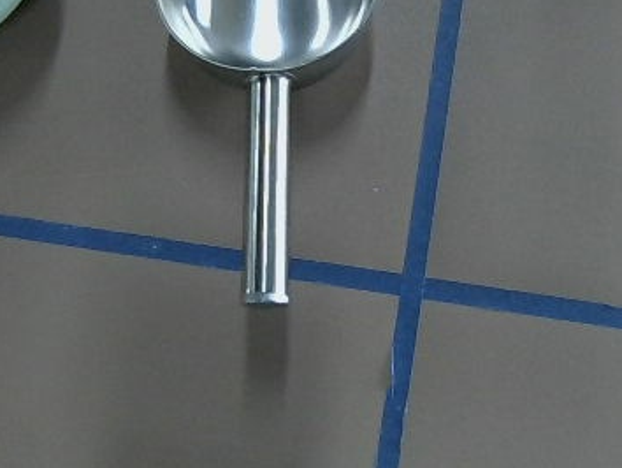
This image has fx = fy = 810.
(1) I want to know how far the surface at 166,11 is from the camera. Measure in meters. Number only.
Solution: 0.34
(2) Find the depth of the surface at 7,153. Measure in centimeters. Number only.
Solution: 38
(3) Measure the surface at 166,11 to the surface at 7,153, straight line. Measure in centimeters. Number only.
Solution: 11
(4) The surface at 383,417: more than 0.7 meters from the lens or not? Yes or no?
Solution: No
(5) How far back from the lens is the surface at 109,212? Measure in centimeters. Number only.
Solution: 38
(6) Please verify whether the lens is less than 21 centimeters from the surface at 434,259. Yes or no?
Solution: No
